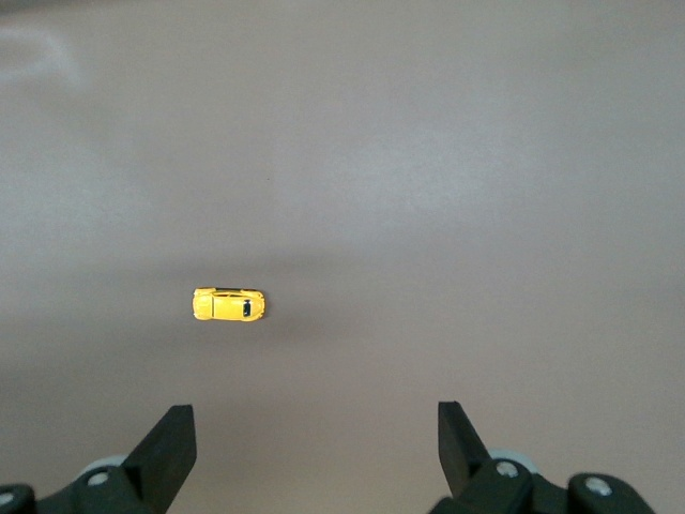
[request] How far into the scene is the spot at [39, 351], counting from the camera?
[reply] ~63.6 centimetres.
[request] Distance from camera to the spot at [404, 312]: does it exceed 90 centimetres?
[reply] No.
[request] From the camera, how far is the car located at [229, 304]?
[reply] ~59.4 centimetres.
[request] Can you tell how far the spot at [264, 259] is from the camera?
[reply] ~61.6 centimetres.
[request] Depth reading at the spot at [410, 327]?
[reply] ~62.4 centimetres.
[request] What's the depth to the spot at [210, 489]?
[reply] ~65.9 centimetres.
